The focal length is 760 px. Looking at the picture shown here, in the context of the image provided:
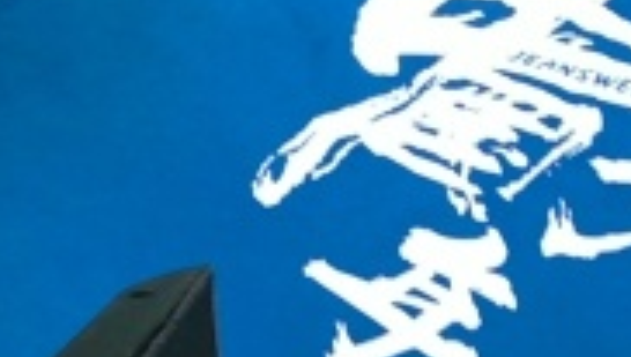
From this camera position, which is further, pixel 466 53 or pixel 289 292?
pixel 466 53

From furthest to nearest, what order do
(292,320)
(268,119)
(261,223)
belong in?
(268,119)
(261,223)
(292,320)

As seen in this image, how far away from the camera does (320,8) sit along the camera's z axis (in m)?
0.295

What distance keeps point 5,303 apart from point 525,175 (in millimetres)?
158

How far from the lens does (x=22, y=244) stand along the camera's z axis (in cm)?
23.2

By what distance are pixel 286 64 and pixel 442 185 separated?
76 mm

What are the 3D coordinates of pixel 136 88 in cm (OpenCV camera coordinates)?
(-6.0, -3.0, 27.3)

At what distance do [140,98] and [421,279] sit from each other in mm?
118

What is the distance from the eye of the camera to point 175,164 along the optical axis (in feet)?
0.817

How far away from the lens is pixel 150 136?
258 millimetres

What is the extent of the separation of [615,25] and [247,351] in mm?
189

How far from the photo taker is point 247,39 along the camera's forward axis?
0.287 metres

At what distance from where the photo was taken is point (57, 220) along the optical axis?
0.778ft

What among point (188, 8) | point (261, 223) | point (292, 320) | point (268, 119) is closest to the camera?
point (292, 320)

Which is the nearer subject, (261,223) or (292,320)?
(292,320)

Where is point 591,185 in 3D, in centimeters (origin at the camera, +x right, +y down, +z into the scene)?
(8.8, 0.2, 23.4)

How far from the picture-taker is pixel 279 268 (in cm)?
22.1

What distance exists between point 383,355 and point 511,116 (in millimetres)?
99

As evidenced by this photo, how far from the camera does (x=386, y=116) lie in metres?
0.258

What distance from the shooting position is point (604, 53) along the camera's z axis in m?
0.274

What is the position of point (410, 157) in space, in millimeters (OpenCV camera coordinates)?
(31, -7, 246)

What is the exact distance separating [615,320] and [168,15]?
7.68 inches

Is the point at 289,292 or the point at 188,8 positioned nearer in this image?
the point at 289,292
